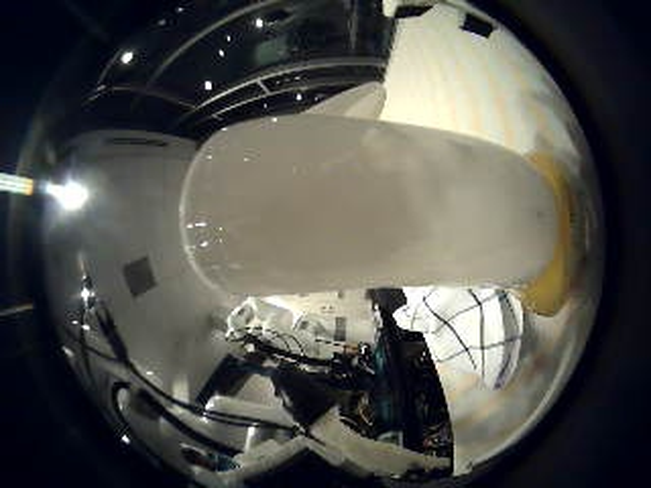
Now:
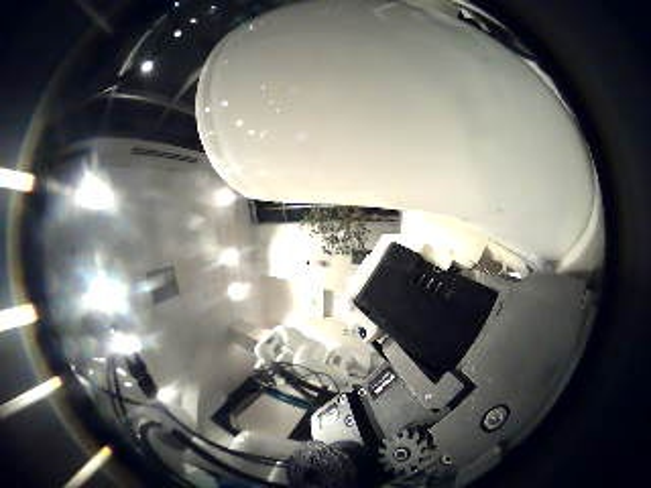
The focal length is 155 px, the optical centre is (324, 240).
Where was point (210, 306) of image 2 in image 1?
[189, 294]
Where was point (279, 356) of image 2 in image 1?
[252, 328]
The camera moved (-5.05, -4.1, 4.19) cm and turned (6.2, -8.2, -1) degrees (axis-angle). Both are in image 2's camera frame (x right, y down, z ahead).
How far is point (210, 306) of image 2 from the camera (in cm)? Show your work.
Same point in image 1: (189, 294)
Lens distortion: too large to triangulate
Estimated depth ≈ 271.0 cm
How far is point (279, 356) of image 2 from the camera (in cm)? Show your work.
Same point in image 1: (252, 328)
Lens distortion: too large to triangulate
Estimated depth ≈ 51.2 cm
